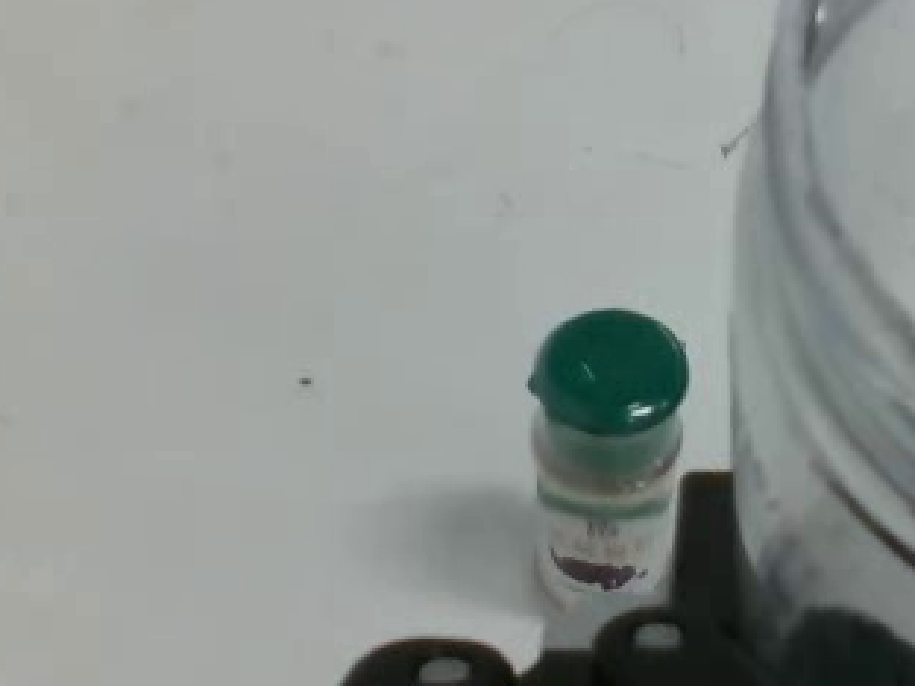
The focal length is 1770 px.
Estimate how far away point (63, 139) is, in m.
0.59
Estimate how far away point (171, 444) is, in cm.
52.2
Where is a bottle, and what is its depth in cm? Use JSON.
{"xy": [608, 379], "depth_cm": 41.7}
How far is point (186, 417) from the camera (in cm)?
52.8
